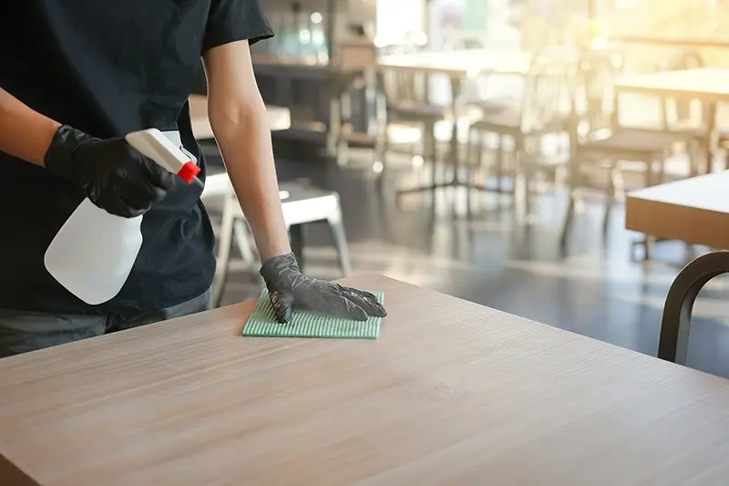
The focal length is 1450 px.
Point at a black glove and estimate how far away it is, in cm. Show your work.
Location: (107, 171)
Endpoints: (50, 145), (163, 197)
Apparent span = sqrt((163 - 50)^2 + (197 - 145)^2) = 124 px
True span ≈ 15.3 cm
Depth = focal length * true span / apparent span = 1450 * 15.3 / 124 = 178.9 cm
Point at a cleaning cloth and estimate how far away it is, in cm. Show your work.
Location: (309, 324)
Endpoints: (247, 322), (378, 327)
Apparent span = sqrt((378 - 247)^2 + (327 - 322)^2) = 131 px
True span ≈ 16.7 cm
Depth = focal length * true span / apparent span = 1450 * 16.7 / 131 = 184.8 cm
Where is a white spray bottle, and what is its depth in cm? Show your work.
Location: (107, 234)
Endpoints: (67, 289), (171, 141)
Apparent span = sqrt((171 - 67)^2 + (289 - 141)^2) = 181 px
True span ≈ 24.4 cm
Depth = focal length * true span / apparent span = 1450 * 24.4 / 181 = 195.5 cm
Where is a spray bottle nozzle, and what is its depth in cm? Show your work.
Location: (164, 153)
Endpoints: (131, 132), (201, 182)
Apparent span = sqrt((201 - 131)^2 + (182 - 132)^2) = 86 px
True span ≈ 10.1 cm
Depth = focal length * true span / apparent span = 1450 * 10.1 / 86 = 170.3 cm
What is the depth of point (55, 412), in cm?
160.3
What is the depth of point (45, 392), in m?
1.647
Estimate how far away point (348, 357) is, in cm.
174.4
